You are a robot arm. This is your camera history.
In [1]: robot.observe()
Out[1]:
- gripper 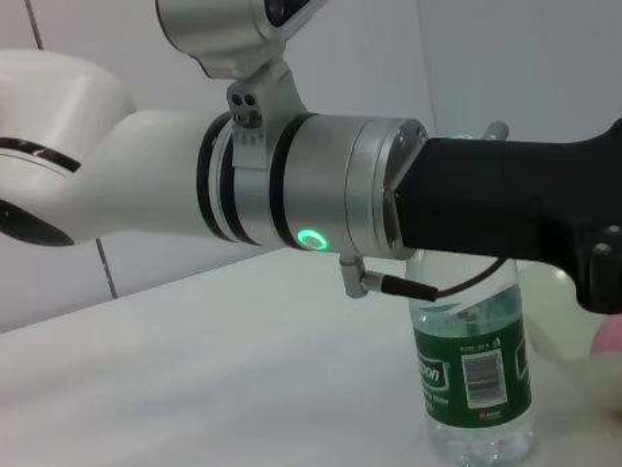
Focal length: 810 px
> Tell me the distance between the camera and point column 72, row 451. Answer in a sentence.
Point column 72, row 451 has a depth from the camera of 55.4 centimeters.
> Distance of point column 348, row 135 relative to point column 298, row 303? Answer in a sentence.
In the real scene, point column 298, row 303 and point column 348, row 135 are separated by 41.6 centimeters, point to point.
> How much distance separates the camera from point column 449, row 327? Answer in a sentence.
Along the camera's viewing axis, point column 449, row 327 is 41.9 centimeters out.
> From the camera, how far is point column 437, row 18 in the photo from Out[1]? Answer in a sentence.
The distance between the camera and point column 437, row 18 in the photo from Out[1] comes out to 86.7 centimeters.
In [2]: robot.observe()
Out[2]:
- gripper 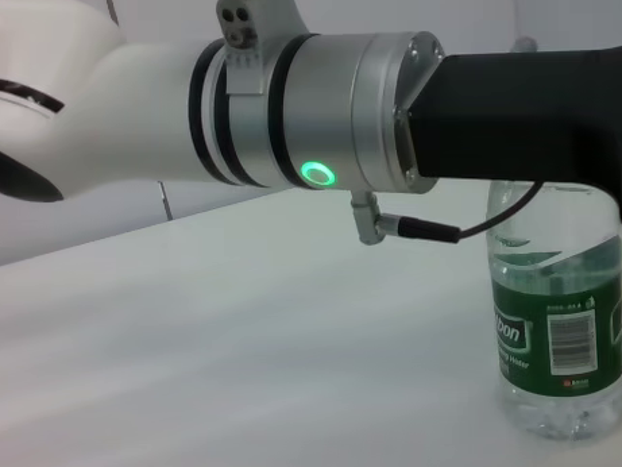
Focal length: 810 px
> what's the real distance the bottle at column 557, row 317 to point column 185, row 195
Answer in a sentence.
Taking depth into account, the bottle at column 557, row 317 and point column 185, row 195 are 50.7 centimeters apart.
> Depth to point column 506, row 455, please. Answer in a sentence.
Point column 506, row 455 has a depth from the camera of 38.6 centimeters.
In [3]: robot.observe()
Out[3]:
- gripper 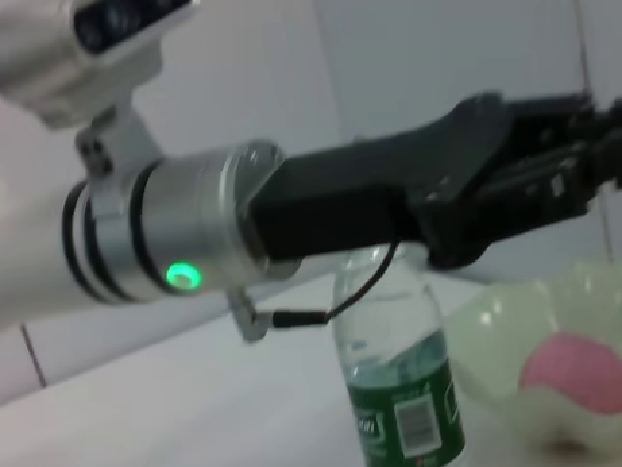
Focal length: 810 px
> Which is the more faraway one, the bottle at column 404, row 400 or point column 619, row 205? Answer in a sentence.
Of the two, the bottle at column 404, row 400 and point column 619, row 205, the farther is point column 619, row 205.
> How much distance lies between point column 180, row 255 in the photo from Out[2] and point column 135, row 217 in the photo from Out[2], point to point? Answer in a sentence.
The real-world distance between point column 180, row 255 in the photo from Out[2] and point column 135, row 217 in the photo from Out[2] is approximately 11.3 centimeters.
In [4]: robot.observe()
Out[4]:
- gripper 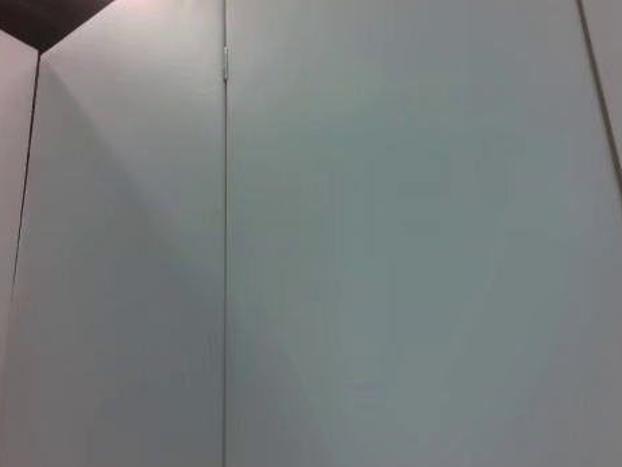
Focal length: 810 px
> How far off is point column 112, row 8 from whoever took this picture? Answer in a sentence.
The camera is separated from point column 112, row 8 by 110.4 centimeters.
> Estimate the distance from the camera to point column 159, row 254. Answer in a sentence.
The camera is separated from point column 159, row 254 by 87.1 centimeters.
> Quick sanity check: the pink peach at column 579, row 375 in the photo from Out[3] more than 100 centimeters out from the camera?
no
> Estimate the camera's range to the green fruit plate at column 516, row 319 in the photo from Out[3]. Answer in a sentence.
The camera is separated from the green fruit plate at column 516, row 319 in the photo from Out[3] by 58.9 centimeters.
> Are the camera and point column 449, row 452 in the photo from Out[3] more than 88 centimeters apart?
no
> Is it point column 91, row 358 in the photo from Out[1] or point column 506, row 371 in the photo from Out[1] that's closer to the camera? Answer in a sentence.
Comparing how far point column 91, row 358 in the photo from Out[1] and point column 506, row 371 in the photo from Out[1] are from the camera, the nearer is point column 506, row 371 in the photo from Out[1].
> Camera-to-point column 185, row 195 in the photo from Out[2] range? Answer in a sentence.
The camera depth at point column 185, row 195 in the photo from Out[2] is 80.6 centimeters.
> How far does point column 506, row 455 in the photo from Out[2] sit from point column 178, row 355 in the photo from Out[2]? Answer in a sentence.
Measured in 3D, the distance from point column 178, row 355 in the photo from Out[2] to point column 506, row 455 in the photo from Out[2] is 23.9 centimeters.
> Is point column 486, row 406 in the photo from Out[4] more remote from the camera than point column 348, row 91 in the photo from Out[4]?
no
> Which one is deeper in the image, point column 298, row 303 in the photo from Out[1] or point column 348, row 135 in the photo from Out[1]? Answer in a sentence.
From the camera's viewpoint, the farther of point column 348, row 135 in the photo from Out[1] and point column 298, row 303 in the photo from Out[1] is point column 298, row 303 in the photo from Out[1].
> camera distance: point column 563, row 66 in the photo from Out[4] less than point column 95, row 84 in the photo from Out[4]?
yes
